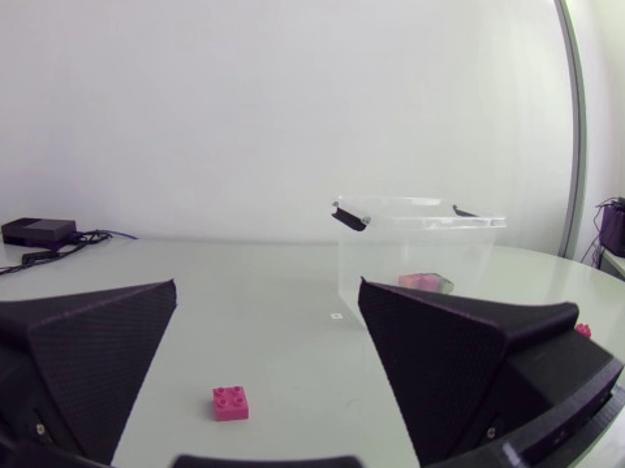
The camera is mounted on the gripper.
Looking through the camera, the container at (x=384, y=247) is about 39.7 cm away.
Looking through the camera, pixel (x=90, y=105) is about 60.1 cm away.
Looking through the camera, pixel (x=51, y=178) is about 62.7 cm away.
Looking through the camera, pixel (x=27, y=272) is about 41.1 cm away.
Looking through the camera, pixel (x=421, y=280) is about 42.2 cm away.
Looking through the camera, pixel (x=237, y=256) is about 68.4 cm away.
